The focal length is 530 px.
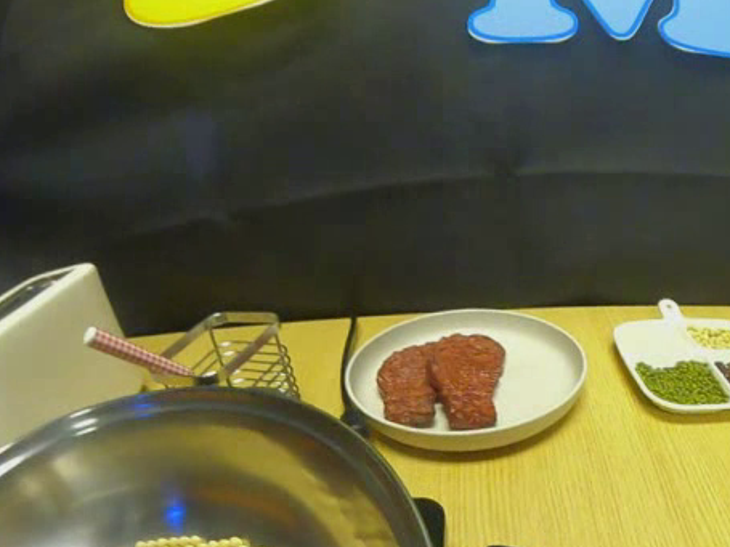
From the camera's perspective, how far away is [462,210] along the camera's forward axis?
55.8 centimetres

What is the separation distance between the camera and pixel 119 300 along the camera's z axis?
69.2 centimetres

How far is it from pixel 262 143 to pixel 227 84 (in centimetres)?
9.7

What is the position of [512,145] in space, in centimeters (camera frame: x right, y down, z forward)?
(14.7, -16.1, 52.1)

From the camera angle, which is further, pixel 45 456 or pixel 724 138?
pixel 724 138

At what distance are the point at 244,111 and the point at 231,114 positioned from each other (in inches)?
0.65

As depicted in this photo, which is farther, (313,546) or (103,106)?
(103,106)

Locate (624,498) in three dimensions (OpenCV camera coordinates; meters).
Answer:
(0.166, 0.159, 0.269)

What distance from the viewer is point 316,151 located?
0.564 m

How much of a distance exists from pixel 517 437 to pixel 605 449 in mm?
71

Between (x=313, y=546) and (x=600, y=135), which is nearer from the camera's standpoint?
(x=313, y=546)

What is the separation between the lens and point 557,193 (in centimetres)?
52.7

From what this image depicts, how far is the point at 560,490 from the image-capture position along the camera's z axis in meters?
0.291

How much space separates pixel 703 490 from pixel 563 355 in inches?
7.68

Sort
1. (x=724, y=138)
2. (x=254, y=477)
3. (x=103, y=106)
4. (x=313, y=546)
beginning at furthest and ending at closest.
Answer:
(x=103, y=106), (x=724, y=138), (x=254, y=477), (x=313, y=546)

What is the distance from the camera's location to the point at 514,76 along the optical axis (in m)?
0.495

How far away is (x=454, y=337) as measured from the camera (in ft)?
1.515

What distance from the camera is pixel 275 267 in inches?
24.62

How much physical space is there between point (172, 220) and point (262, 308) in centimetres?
17.9

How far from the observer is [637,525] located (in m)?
0.243

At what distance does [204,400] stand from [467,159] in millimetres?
408

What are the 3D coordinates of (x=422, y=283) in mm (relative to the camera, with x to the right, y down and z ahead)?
(67, 12, 597)

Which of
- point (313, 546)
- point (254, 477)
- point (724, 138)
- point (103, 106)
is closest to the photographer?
point (313, 546)
